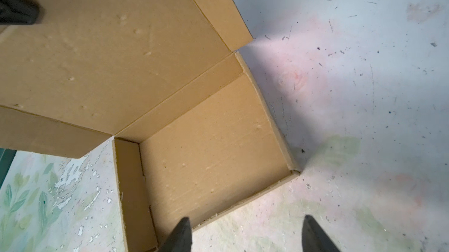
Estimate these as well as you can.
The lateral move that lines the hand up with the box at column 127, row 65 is 110 mm to the left.
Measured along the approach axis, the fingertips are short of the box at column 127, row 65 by 132 mm.
